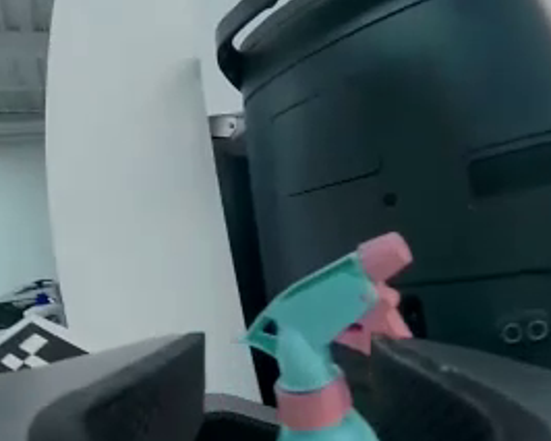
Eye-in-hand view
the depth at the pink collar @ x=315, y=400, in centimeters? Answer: Approx. 11.3 centimeters
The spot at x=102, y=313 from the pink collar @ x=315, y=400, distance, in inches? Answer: Approx. 13.5 inches
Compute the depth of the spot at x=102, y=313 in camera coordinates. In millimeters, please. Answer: Approx. 362 millimeters
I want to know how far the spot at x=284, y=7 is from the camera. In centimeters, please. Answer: Approx. 40.3 centimeters
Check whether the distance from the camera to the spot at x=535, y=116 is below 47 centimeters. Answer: Yes
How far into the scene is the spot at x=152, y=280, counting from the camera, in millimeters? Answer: Approx. 402 millimeters
